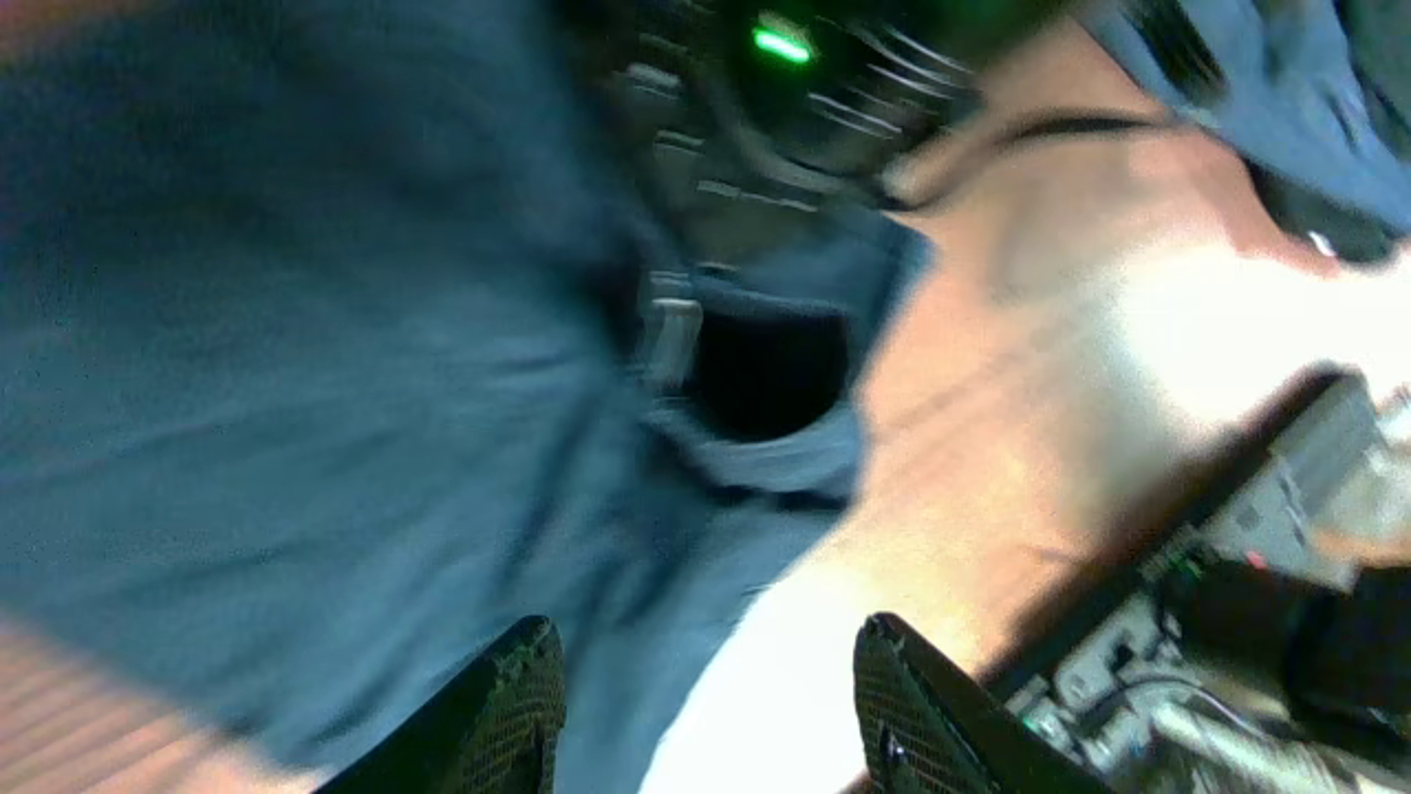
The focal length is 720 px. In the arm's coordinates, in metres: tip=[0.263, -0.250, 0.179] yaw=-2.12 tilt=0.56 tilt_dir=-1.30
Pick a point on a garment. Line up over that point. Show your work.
Garment: pixel (349, 459)
Where the gripper would land: (511, 463)
Gap right in the picture ≈ -0.053 m
Gap up in the picture ≈ 0.003 m
Picture right, in the arm's axes = (cos(yaw), sin(yaw)) = (cos(-2.12), sin(-2.12)) = (-0.522, -0.853)
Picture up, in the arm's axes = (-sin(yaw), cos(yaw)) = (0.853, -0.522)
Move = gap right * picture right + gap up * picture up = -0.053 * (-0.522, -0.853) + 0.003 * (0.853, -0.522) = (0.030, 0.044) m
Target = tip + move = (0.263, -0.250) + (0.030, 0.044) = (0.293, -0.206) m
Length of the move = sqrt(0.030^2 + 0.044^2) = 0.053 m
Lined up before the move (within 0.02 m)? 0.053 >= 0.02, so no
